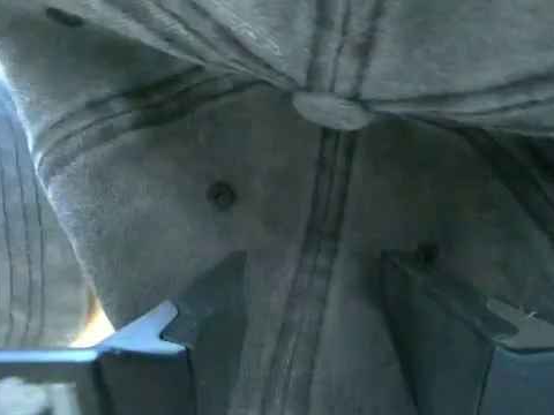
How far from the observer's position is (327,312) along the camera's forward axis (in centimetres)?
10.2

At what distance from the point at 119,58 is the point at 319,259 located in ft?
0.258

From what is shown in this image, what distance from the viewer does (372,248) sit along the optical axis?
10.7cm

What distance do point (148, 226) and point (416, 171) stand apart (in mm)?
78

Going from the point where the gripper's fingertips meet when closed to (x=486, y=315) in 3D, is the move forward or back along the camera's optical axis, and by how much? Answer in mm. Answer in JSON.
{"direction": "back", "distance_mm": 42}

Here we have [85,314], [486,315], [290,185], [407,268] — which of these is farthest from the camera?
[85,314]

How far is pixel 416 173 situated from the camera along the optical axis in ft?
0.357

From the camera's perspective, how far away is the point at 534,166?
95 millimetres

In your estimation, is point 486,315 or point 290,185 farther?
point 290,185

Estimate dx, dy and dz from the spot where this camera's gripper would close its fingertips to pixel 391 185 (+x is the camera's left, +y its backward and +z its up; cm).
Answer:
(-2.0, -0.1, 2.5)

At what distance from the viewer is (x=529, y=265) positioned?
93 mm

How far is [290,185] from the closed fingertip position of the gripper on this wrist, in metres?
0.027

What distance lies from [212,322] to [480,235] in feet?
0.250

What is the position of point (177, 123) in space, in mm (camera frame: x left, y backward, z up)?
(29, -109, 24)

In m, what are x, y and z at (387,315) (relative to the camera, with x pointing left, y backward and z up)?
(-0.030, -0.102, -0.030)

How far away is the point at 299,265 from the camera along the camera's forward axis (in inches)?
4.14

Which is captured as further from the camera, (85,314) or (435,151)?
(85,314)

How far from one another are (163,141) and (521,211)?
0.100m

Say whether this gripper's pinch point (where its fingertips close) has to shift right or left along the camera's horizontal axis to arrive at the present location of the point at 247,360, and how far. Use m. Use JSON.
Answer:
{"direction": "left", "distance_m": 0.021}

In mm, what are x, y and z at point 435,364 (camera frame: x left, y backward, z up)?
(-33, -77, -33)

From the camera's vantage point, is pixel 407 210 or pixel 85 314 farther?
pixel 85 314

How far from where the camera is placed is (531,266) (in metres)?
0.093

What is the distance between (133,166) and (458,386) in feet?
0.308

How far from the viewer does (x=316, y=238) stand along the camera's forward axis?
0.352ft

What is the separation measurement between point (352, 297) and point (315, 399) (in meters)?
0.028

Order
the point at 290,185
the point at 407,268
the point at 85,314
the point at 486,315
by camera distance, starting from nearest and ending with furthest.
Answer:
1. the point at 486,315
2. the point at 407,268
3. the point at 290,185
4. the point at 85,314

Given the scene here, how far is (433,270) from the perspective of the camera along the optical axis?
89mm
